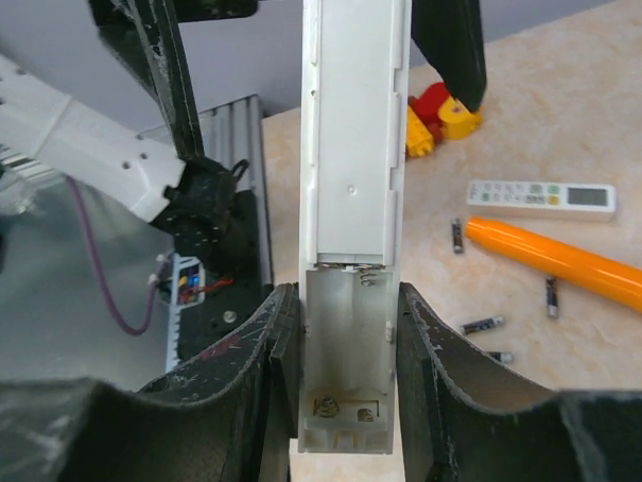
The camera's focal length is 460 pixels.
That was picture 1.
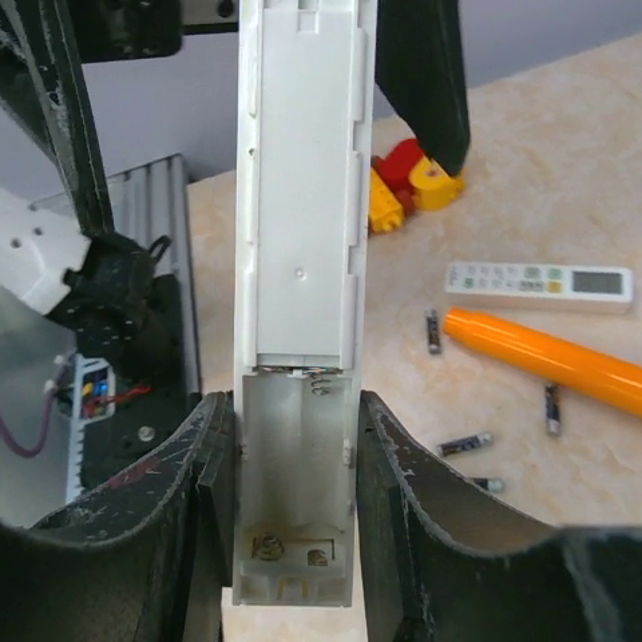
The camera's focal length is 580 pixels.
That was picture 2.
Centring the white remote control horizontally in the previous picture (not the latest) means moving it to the left.
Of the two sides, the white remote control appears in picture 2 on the right.
